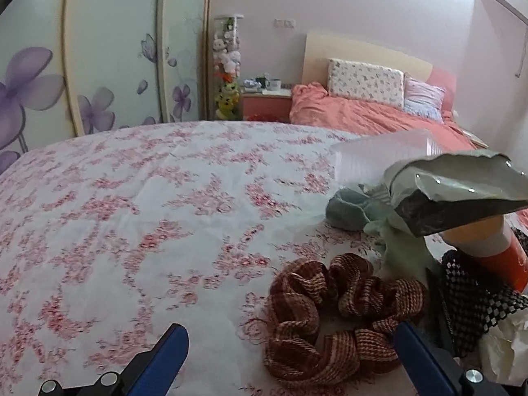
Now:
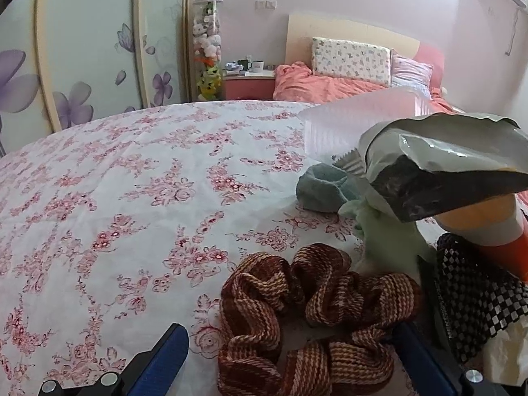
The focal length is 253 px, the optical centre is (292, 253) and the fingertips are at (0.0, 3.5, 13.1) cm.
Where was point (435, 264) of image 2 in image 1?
[440, 275]
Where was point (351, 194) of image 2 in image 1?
[372, 215]
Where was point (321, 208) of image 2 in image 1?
[346, 226]
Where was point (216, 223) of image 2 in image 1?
[257, 234]
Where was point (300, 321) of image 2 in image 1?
[332, 315]
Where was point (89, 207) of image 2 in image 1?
[132, 210]
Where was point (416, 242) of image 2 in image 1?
[425, 257]
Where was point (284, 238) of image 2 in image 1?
[316, 250]
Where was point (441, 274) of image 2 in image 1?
[445, 284]
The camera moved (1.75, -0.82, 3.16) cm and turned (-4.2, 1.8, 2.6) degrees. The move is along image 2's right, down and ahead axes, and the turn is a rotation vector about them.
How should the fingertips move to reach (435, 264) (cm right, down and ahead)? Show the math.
Match in image 1: (440, 275)
Lens distortion: significant, but it mostly cancels in the depth
Without the rotation = (440, 275) rotated by (4.2, -1.8, -2.6) degrees = (430, 250)
Disparity in y = 250 − 264 = -14 px
Pixels from centre = 250 − 253 = -3 px
Depth = (focal length × move down − pixels from centre × move ahead) / disparity = (253 × (-0.82) − (-3) × 3.16) / (-14) = (-207.46 − (-9.48)) / (-14) = -197.98 / (-14) = 14.1 cm
Right of the camera ≈ 9.0 cm
Down from the camera ≈ 0.7 cm
From the fingertips = (right, down, depth) − fingertips = (9.0, 0.7, 14.1) − (0.0, 3.5, 13.1) = (9.0, -2.8, 1.0) cm
Between the fingers? no
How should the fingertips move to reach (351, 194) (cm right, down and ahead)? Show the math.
Match in image 1: (372, 215)
Lens distortion: too large to triangulate
Depth ≈ 17.4 cm
Right of the camera ≈ 4.2 cm
Down from the camera ≈ -4.2 cm
From the fingertips = (right, down, depth) − fingertips = (4.2, -4.2, 17.4) − (0.0, 3.5, 13.1) = (4.2, -7.7, 4.3) cm
Between the fingers? no
